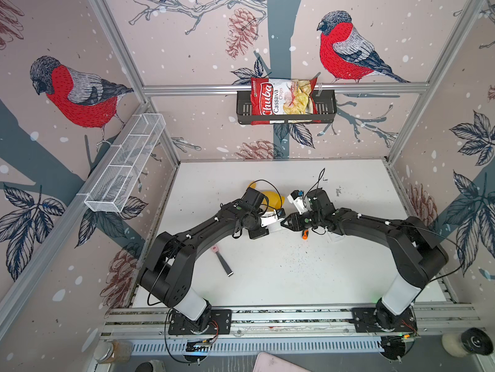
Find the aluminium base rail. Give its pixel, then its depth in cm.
(464, 317), 76.3 cm
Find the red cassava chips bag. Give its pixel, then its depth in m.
(272, 99), 0.885 m
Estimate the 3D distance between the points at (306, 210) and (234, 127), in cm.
57.3
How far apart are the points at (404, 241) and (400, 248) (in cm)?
2.1
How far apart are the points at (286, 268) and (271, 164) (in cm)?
58.5
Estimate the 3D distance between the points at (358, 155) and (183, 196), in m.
0.954
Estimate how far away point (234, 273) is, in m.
0.848
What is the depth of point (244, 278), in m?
0.848
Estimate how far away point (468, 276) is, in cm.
78.7
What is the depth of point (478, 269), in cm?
74.4
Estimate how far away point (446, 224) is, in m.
0.879
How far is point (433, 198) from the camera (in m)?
0.948
